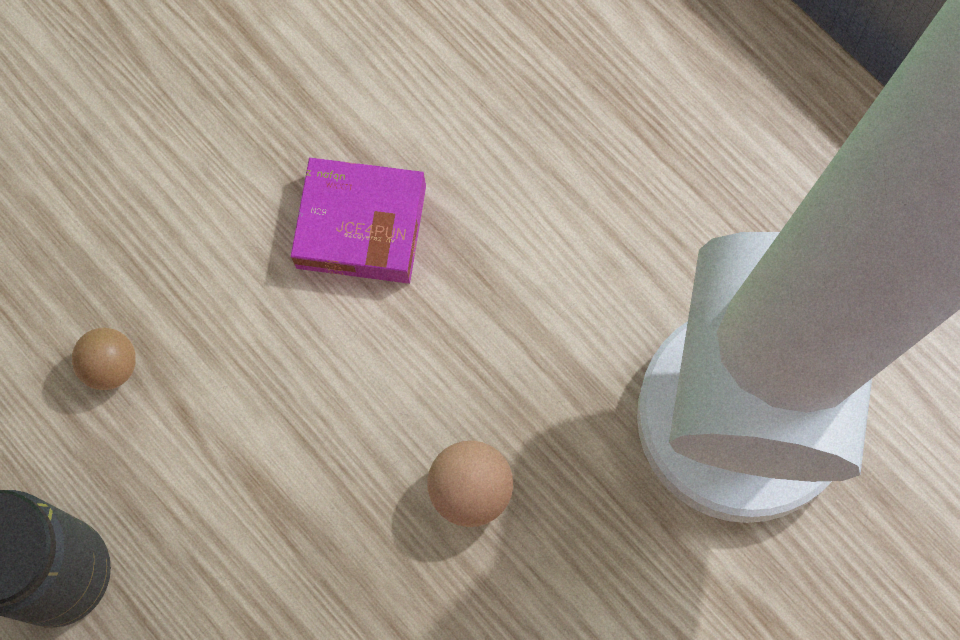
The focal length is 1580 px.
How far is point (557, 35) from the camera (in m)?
1.16
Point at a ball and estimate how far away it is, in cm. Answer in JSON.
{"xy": [470, 483], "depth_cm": 101.6}
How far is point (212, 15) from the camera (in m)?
1.17
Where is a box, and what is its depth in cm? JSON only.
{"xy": [359, 220], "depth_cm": 109.4}
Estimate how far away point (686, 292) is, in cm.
110.4
